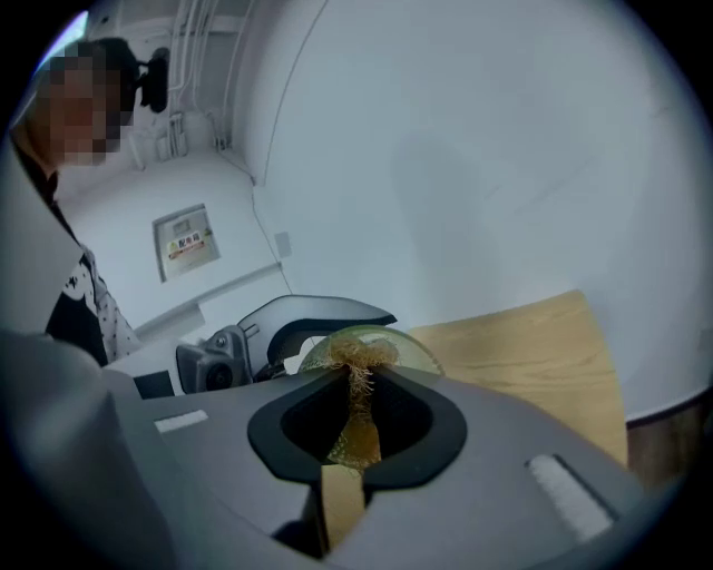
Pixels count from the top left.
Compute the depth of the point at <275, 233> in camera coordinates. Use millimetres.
1183
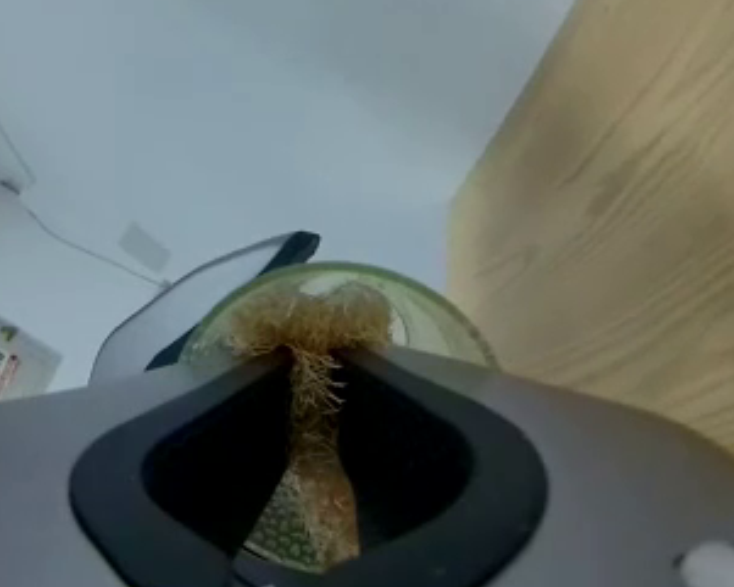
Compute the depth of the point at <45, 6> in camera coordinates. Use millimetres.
389
